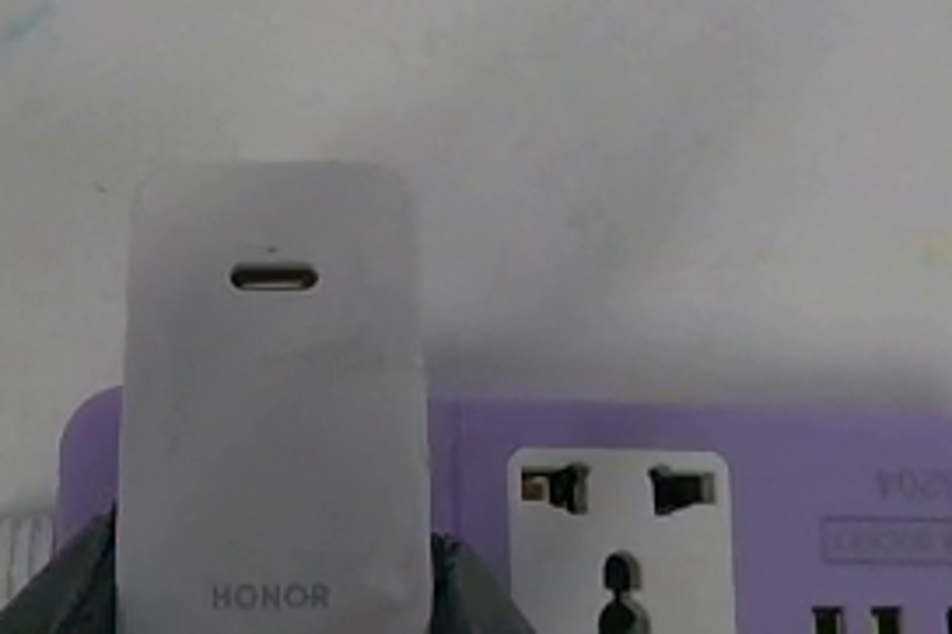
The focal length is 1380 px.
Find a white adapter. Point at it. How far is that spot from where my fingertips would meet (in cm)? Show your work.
Where the fingertips would meet: at (293, 561), depth ≈ 14.9 cm
White adapter: at (271, 555), depth ≈ 12.8 cm
Forward = object depth − fingertip depth = 12.8 − 14.9 = -2.1 cm
Right of the fingertips ≈ -0.1 cm
Down from the fingertips ≈ -0.3 cm
Distance = √(forward² + right² + down²) = √((-2.1)² + (-0.1)² + (-0.3)²) = 2.1 cm
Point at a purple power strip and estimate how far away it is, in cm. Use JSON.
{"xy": [925, 527], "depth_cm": 20.1}
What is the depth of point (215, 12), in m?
0.230
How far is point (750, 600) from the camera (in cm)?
19.5
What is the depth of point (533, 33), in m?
0.239
